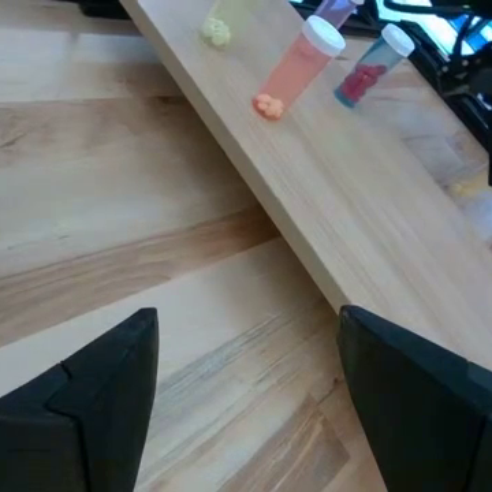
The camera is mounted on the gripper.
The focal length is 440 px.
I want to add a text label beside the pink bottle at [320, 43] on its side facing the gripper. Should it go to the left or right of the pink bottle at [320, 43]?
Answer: left
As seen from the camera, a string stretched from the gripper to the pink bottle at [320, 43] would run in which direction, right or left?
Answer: right
